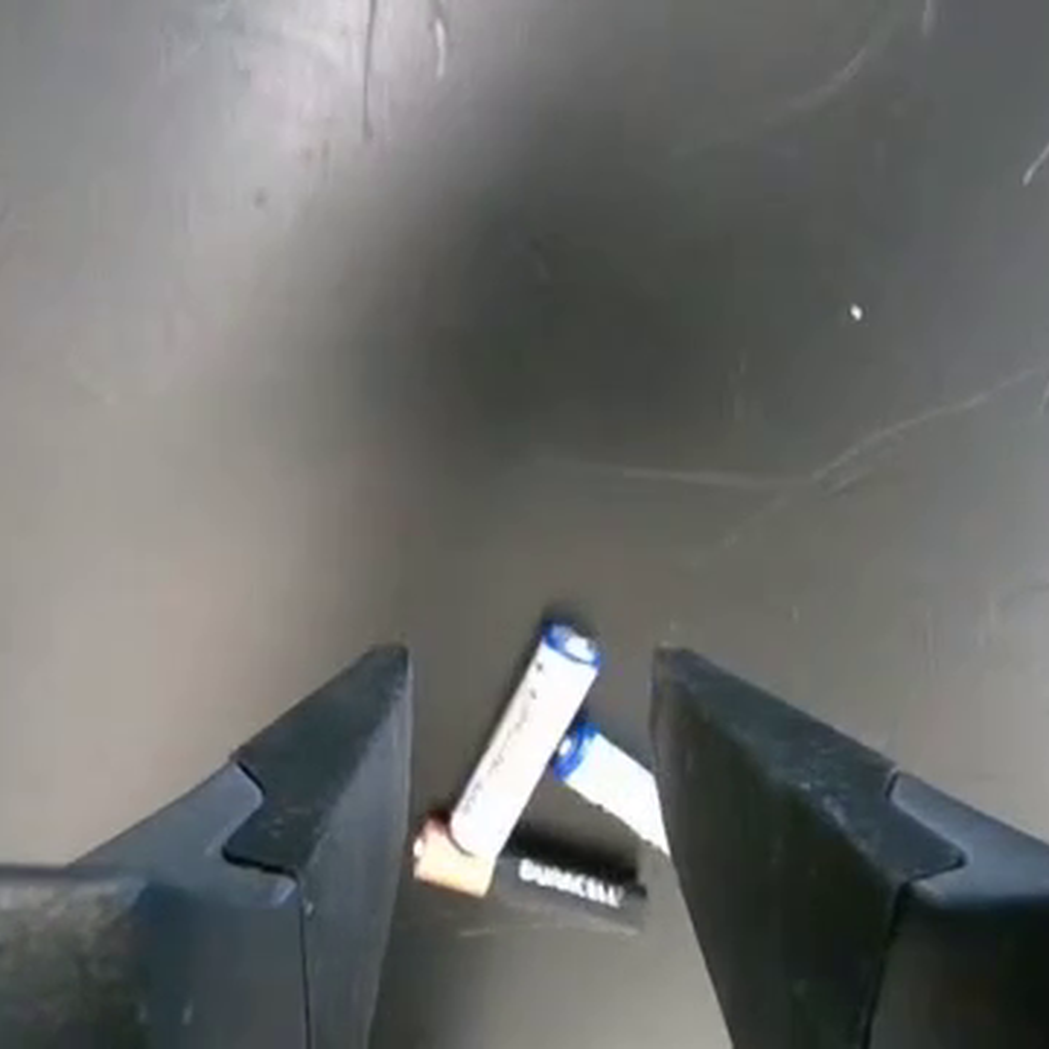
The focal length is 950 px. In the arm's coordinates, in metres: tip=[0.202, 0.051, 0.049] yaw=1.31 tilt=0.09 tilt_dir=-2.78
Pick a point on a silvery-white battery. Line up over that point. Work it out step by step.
Silvery-white battery: pixel (531, 727)
Going straight down, the gripper lands at: (523, 576)
Gap right in the image ≈ 0.002 m
Gap up in the image ≈ -0.023 m
Image right, in the arm's axes = (cos(yaw), sin(yaw)) = (cos(1.31), sin(1.31)) = (0.258, 0.966)
Image up, in the arm's axes = (-sin(yaw), cos(yaw)) = (-0.966, 0.258)
Move = gap right × image right + gap up × image up = 0.002 × (0.258, 0.966) + (-0.023) × (-0.966, 0.258) = (0.023, -0.004) m
Goal = tip + move = (0.202, 0.051) + (0.023, -0.004) = (0.225, 0.047) m
Length of the move = √(0.023² + (-0.004)²) = 0.023 m
Already lined up (within 0.02 m)? 0.023 ≥ 0.02, so no
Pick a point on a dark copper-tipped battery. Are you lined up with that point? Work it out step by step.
Dark copper-tipped battery: pixel (546, 872)
Going straight down, the gripper lands at: (523, 576)
Gap right in the image ≈ 0.005 m
Gap up in the image ≈ -0.054 m
Image right, in the arm's axes = (cos(yaw), sin(yaw)) = (cos(1.31), sin(1.31)) = (0.258, 0.966)
Image up, in the arm's axes = (-sin(yaw), cos(yaw)) = (-0.966, 0.258)
Move = gap right × image right + gap up × image up = 0.005 × (0.258, 0.966) + (-0.054) × (-0.966, 0.258) = (0.053, -0.009) m
Goal = tip + move = (0.202, 0.051) + (0.053, -0.009) = (0.255, 0.042) m
Length of the move = √(0.053² + (-0.009)²) = 0.054 m
Lined up (within 0.02 m)? 0.054 ≥ 0.02, so no
